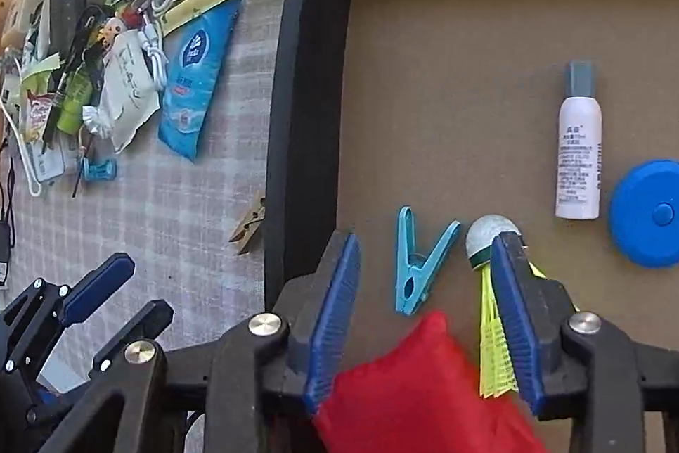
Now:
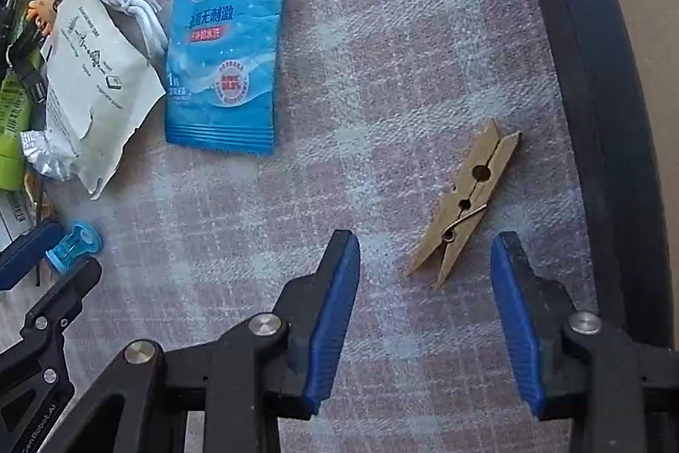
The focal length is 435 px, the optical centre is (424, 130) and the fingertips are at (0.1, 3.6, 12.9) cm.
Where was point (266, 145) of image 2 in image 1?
[192, 156]
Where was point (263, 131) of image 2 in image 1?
[193, 149]
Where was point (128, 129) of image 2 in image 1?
[140, 121]
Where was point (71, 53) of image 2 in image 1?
[118, 70]
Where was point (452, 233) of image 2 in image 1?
[248, 226]
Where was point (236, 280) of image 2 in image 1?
[171, 220]
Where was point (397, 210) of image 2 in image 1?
[238, 208]
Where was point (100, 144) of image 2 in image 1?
[124, 125]
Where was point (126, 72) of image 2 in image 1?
[144, 91]
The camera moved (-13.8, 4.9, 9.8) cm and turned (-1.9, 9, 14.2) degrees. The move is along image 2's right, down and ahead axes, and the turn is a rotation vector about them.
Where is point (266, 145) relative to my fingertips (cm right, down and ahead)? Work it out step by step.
Match in image 1: (192, 156)
Lens distortion: too large to triangulate
Estimated depth: about 14.7 cm
Right of the camera: about -5.6 cm
Down from the camera: about 0.5 cm
From the fingertips = (right, down, depth) - fingertips = (-5.6, 0.5, 14.7) - (0.1, 3.6, 12.9) = (-5.7, -3.1, 1.8) cm
Would closing now pinch that exact spot? no
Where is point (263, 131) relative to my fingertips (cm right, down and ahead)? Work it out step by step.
Match in image 1: (193, 149)
Lens distortion: too large to triangulate
Estimated depth: about 14.7 cm
Right of the camera: about -5.7 cm
Down from the camera: about 0.0 cm
From the fingertips = (right, down, depth) - fingertips = (-5.7, 0.0, 14.7) - (0.1, 3.6, 12.9) = (-5.8, -3.6, 1.8) cm
Would closing now pinch that exact spot? no
